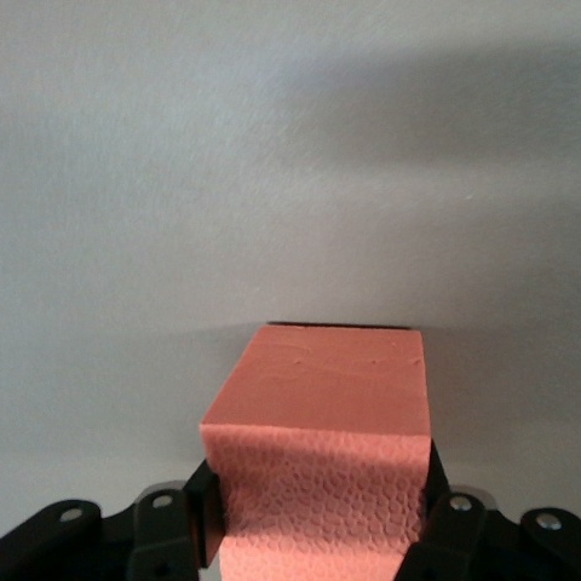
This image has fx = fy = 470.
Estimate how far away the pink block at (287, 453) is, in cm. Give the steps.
True size ~ 6.1 cm
Edge pixels: (206, 453), (429, 453)
Size in the image = 429 - 206 = 223 px
Depth = focal length * true size / size in the image = 470 * 6.1 / 223 = 12.9 cm
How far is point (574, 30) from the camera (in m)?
0.140
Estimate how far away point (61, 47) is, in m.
0.155
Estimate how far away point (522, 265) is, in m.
0.166
